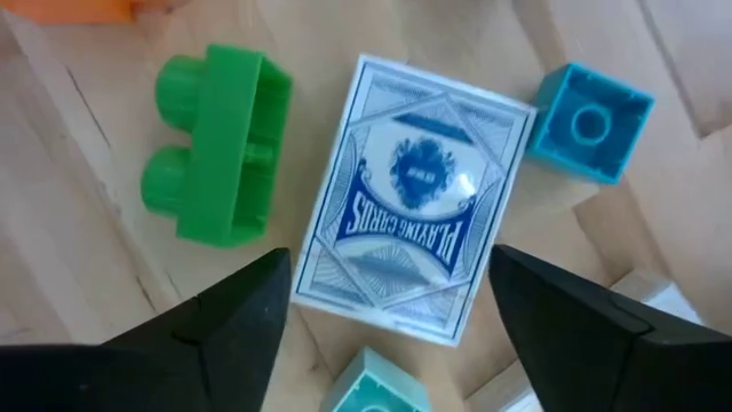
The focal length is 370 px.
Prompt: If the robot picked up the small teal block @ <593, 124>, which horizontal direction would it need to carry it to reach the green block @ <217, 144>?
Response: Left.

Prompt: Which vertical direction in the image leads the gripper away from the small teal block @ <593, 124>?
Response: Down.

